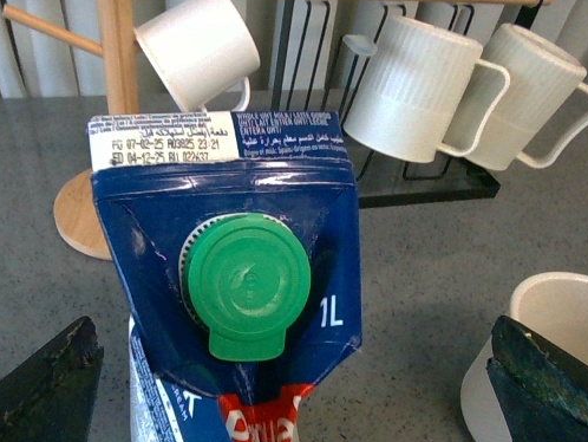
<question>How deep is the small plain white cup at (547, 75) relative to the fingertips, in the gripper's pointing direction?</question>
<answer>11.2 in</answer>
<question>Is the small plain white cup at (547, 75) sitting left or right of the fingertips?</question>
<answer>right</answer>
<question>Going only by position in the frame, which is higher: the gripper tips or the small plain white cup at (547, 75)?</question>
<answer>the small plain white cup at (547, 75)</answer>
